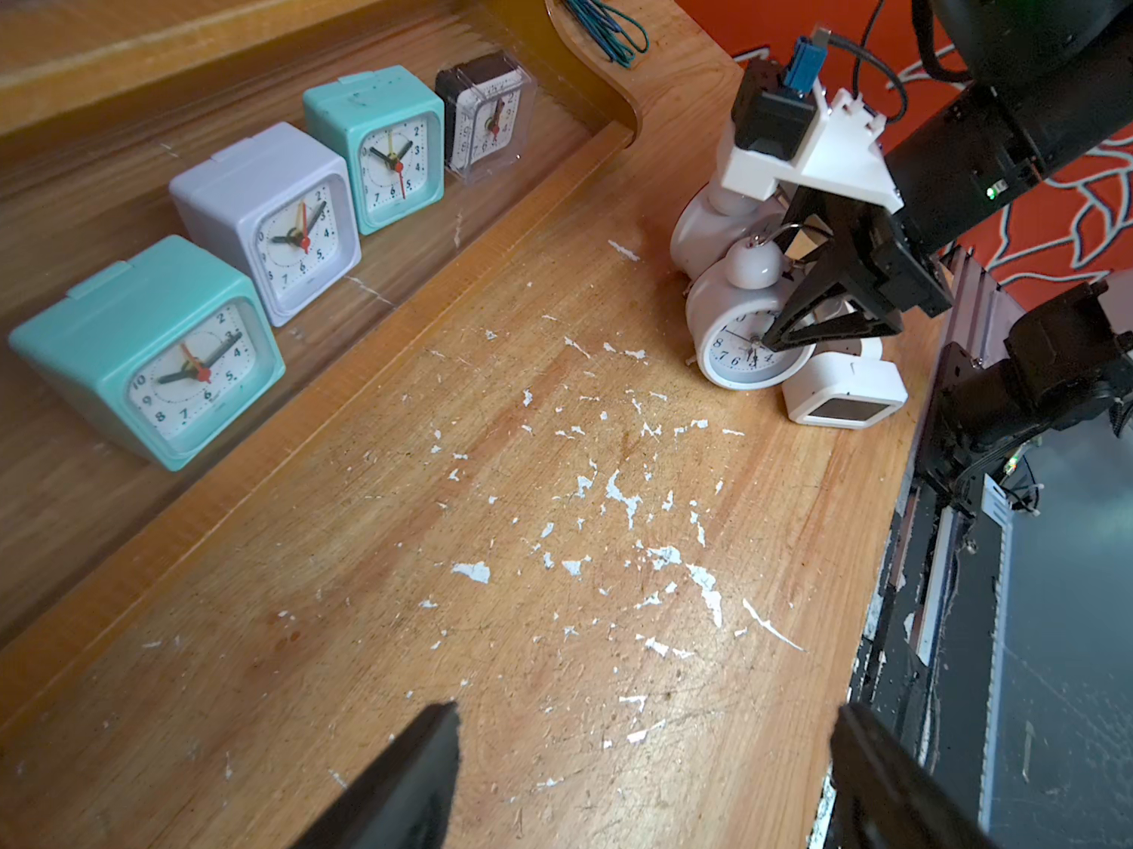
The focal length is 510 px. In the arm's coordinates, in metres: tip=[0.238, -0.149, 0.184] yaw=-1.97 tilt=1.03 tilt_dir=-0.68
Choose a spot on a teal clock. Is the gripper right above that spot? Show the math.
Teal clock: at (158, 353)
Spot straight below the gripper: (484, 731)
Error right in the picture ≈ -0.135 m
Error up in the picture ≈ 0.104 m
Picture right, in the arm's axes = (cos(yaw), sin(yaw)) = (cos(-1.97), sin(-1.97)) = (-0.389, -0.921)
Picture up, in the arm's axes = (-sin(yaw), cos(yaw)) = (0.921, -0.389)
Move = error right × picture right + error up × picture up = -0.135 × (-0.389, -0.921) + 0.104 × (0.921, -0.389) = (0.148, 0.084) m
Target = tip + move = (0.238, -0.149) + (0.148, 0.084) = (0.386, -0.065) m
Length of the move = √(0.148² + 0.084²) = 0.170 m
Lined up (within 0.02 m)? 0.170 ≥ 0.02, so no
